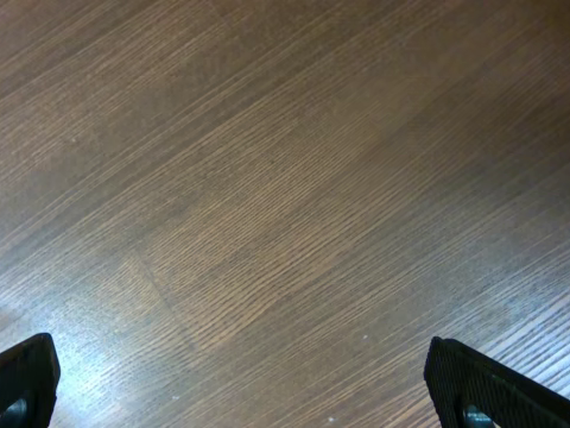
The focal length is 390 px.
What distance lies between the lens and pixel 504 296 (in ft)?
0.991

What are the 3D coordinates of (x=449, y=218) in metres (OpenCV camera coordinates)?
(0.125, 0.003, 0.306)

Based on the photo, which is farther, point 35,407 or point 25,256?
point 25,256

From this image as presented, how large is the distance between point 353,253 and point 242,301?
0.305 feet

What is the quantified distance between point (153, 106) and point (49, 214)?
0.124 m

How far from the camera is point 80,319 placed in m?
0.295

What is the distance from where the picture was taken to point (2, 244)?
0.297m

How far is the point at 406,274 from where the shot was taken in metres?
0.302

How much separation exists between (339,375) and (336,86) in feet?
0.736

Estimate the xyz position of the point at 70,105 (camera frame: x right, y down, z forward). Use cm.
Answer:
(-18.0, -9.1, 30.7)

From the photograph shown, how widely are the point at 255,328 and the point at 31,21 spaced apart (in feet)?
1.054

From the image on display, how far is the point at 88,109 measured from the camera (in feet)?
1.007

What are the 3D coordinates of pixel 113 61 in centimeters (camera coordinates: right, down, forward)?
(-14.4, -12.8, 31.0)

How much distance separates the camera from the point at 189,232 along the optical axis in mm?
301

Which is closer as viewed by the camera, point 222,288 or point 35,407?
point 35,407

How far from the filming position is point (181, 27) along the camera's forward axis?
1.028 feet

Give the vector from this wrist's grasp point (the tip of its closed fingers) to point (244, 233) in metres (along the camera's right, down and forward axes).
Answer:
(-0.024, -0.019, 0.208)

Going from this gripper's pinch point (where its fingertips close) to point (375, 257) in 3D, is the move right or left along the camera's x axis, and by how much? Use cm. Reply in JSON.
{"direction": "right", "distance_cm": 7.7}

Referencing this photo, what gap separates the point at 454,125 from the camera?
311 millimetres

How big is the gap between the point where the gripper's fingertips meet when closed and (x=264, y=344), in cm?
21.2

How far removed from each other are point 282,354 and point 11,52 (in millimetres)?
339

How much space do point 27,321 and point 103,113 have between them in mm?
181

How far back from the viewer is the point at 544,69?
31.5 cm

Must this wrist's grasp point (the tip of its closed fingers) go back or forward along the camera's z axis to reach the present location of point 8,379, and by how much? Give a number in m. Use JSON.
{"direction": "back", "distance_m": 0.025}

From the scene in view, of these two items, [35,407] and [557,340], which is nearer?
[35,407]
